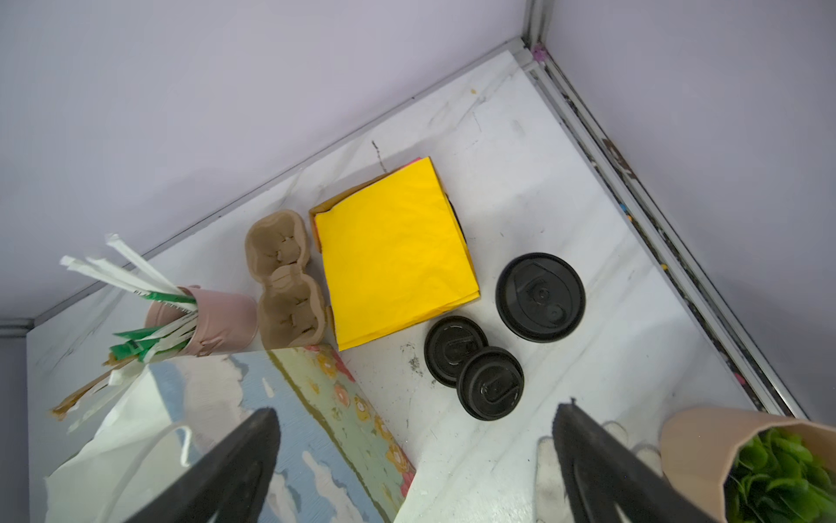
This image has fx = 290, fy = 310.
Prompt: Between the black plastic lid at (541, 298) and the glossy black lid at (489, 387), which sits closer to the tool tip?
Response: the black plastic lid

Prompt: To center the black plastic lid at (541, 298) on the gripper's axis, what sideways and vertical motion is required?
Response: right by 5.2 inches and down by 3.3 inches

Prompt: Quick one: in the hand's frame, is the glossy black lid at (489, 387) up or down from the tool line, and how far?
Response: down by 8.5 inches

